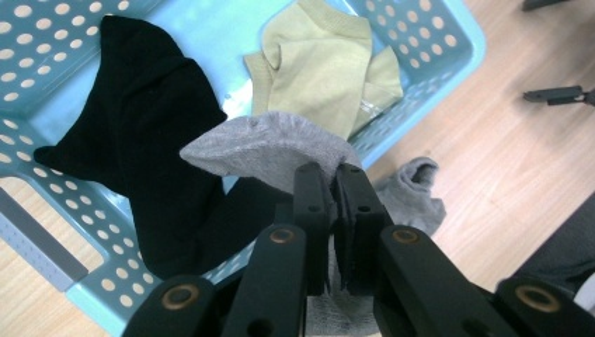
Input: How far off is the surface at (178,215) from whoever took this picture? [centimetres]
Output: 24.4 centimetres
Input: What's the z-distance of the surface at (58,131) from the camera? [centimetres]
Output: 24.3 centimetres
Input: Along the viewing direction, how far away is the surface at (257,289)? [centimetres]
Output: 5.5 centimetres
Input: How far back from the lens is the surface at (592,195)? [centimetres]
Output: 40.0 centimetres
